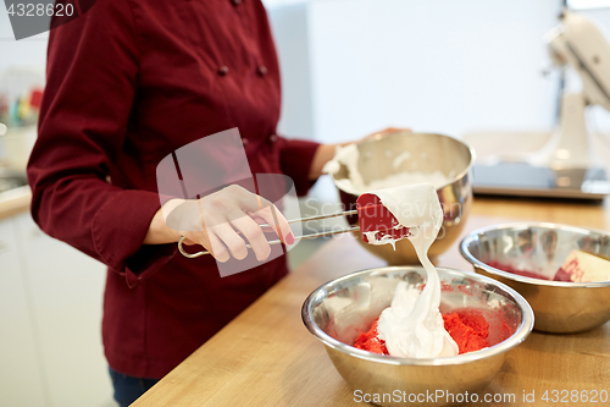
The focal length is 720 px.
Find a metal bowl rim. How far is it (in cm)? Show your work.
Pixel: (421, 362)
Opposite edges: (301, 318), (531, 325)
Apparent span = √((531 − 301)² + (325 − 318)²) = 230 px
Actual span ≈ 22.7 cm
Depth = focal length × actual span / apparent span = 720 × 22.7 / 230 = 71.1 cm
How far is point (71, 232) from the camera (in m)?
0.86
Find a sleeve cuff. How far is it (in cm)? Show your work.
Pixel: (129, 235)
Opposite edges: (120, 191), (140, 280)
Apparent span = √((140 − 120)² + (280 − 191)²) = 91 px
Actual span ≈ 10.7 cm
Depth = focal length × actual span / apparent span = 720 × 10.7 / 91 = 84.7 cm
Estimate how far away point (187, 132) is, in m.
0.98
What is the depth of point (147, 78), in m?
0.93
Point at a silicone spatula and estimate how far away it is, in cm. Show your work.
Pixel: (377, 219)
Opposite edges: (356, 201), (399, 238)
Apparent span = √((399 − 356)² + (238 − 201)²) = 57 px
Actual span ≈ 6.4 cm
Depth = focal length × actual span / apparent span = 720 × 6.4 / 57 = 80.8 cm
